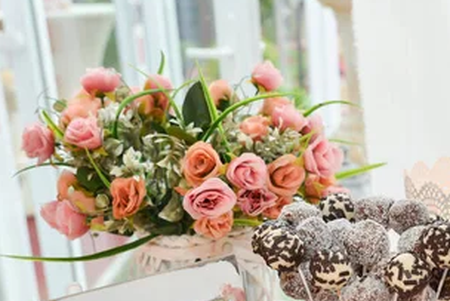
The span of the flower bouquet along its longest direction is 321mm.
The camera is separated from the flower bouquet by 1187mm.
